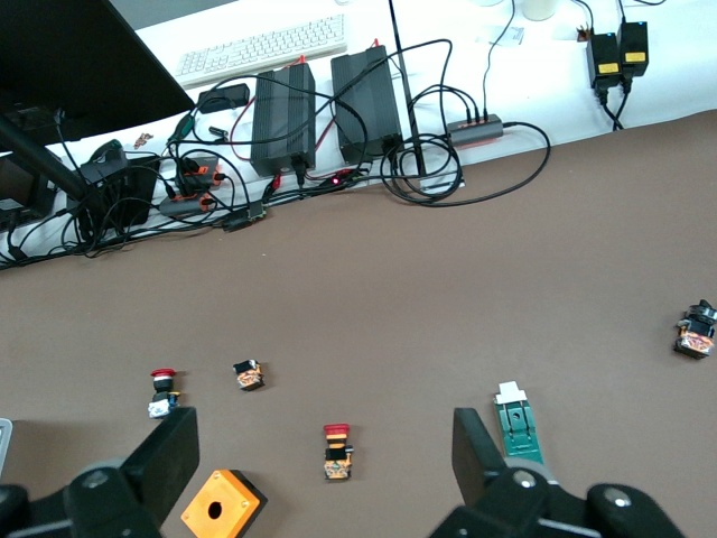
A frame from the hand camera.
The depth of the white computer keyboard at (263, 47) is 1.04 m.
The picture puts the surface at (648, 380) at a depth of 0.60 m.
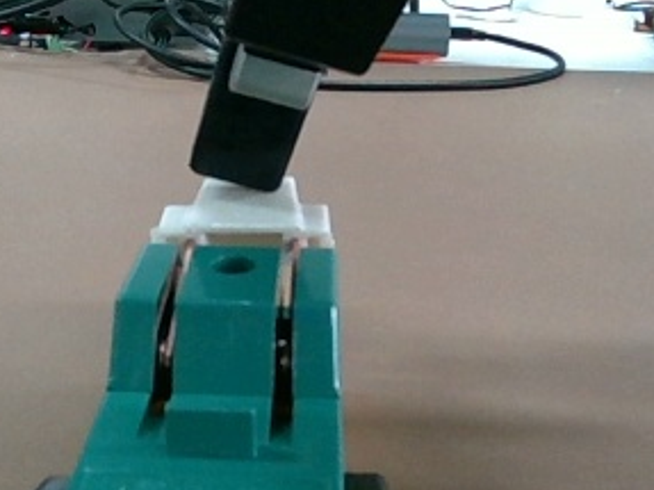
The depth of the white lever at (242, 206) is 0.20 m.
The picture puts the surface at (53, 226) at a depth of 0.32 m.
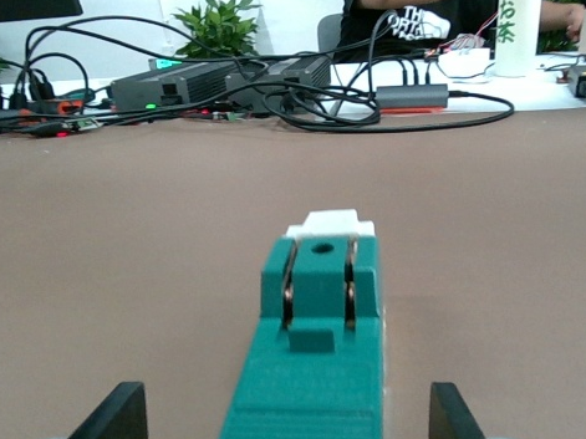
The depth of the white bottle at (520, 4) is 0.82 m.
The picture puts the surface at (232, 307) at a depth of 0.24 m.
